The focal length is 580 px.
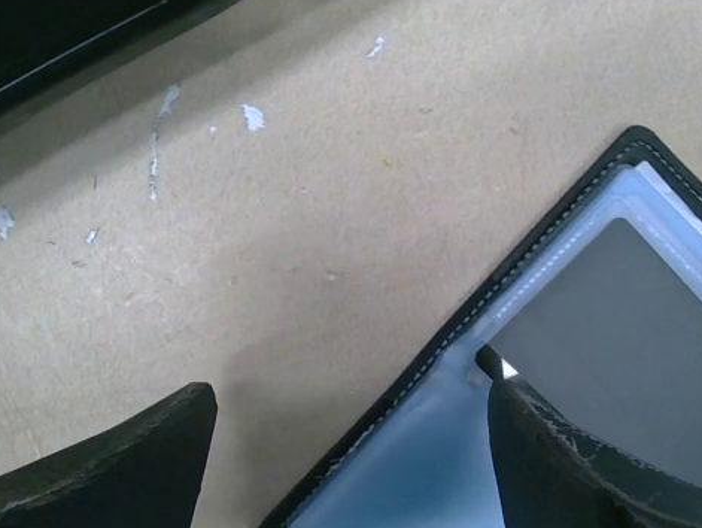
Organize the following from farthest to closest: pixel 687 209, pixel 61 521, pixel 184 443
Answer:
pixel 687 209 → pixel 184 443 → pixel 61 521

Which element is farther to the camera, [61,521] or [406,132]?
[406,132]

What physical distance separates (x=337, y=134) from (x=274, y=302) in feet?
0.157

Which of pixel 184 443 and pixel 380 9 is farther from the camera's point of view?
pixel 380 9

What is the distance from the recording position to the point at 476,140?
0.514 ft

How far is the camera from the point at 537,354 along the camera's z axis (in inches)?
6.06

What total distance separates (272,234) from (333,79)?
0.143ft

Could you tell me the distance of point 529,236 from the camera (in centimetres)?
15.8

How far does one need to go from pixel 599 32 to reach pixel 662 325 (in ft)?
0.265

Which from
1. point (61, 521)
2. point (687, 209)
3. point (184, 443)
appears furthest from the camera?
point (687, 209)

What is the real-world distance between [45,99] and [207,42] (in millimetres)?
43

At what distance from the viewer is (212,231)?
158mm

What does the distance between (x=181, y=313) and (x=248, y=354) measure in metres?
0.021

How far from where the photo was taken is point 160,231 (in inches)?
6.20

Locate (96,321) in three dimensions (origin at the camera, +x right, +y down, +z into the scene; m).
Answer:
(-0.069, 0.016, 0.159)

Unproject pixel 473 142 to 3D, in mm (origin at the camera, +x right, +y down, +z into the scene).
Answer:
(33, -33, 157)

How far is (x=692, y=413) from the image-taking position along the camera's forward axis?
154 millimetres

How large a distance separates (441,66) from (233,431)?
11.5cm

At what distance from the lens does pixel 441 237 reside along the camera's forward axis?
0.521ft

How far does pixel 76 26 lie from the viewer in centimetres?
12.0

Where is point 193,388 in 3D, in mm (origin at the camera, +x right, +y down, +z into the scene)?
(-37, 29, 136)

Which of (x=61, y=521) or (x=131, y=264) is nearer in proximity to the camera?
(x=61, y=521)

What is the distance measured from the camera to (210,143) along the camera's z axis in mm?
156
